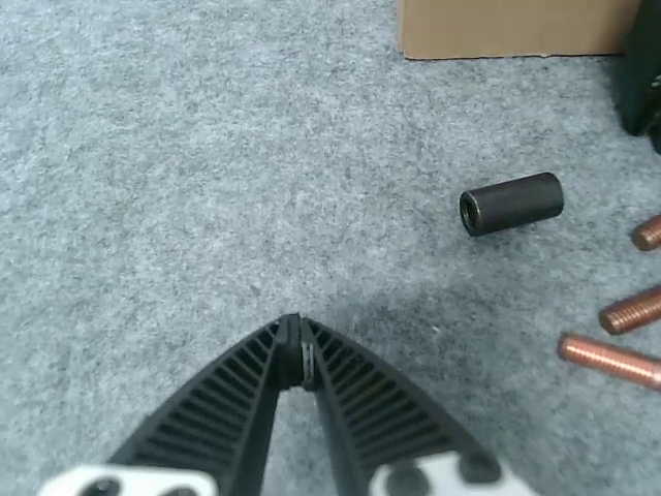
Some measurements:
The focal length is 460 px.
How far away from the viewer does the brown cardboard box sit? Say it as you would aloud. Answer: Eight inches
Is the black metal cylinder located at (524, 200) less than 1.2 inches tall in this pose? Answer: Yep
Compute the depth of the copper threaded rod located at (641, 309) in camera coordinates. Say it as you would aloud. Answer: Six inches
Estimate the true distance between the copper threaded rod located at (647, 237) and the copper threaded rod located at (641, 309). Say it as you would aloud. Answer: One inch
